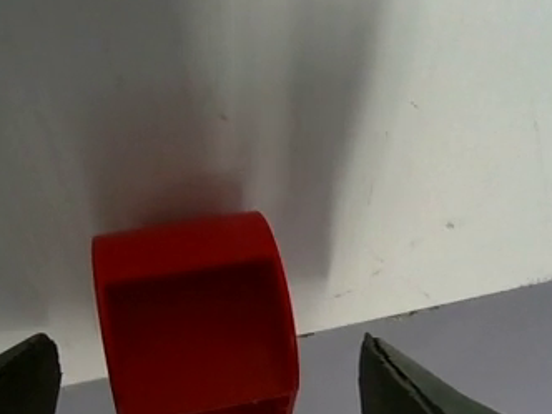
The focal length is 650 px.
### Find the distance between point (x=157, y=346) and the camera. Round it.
0.11 m

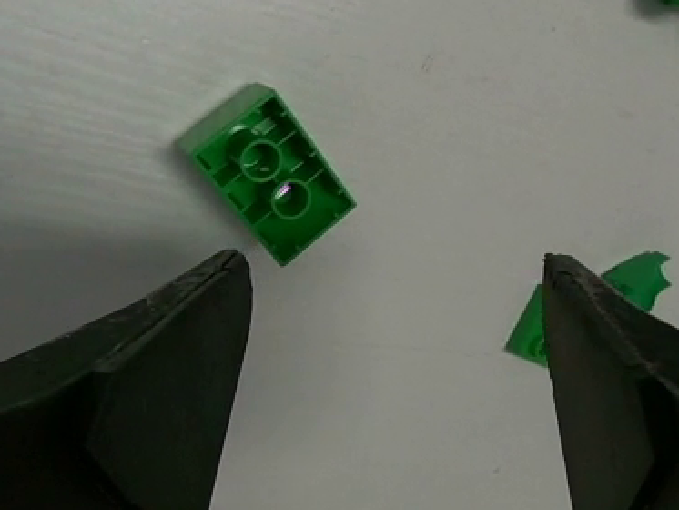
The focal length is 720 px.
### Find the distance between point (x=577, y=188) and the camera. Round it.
0.30 m

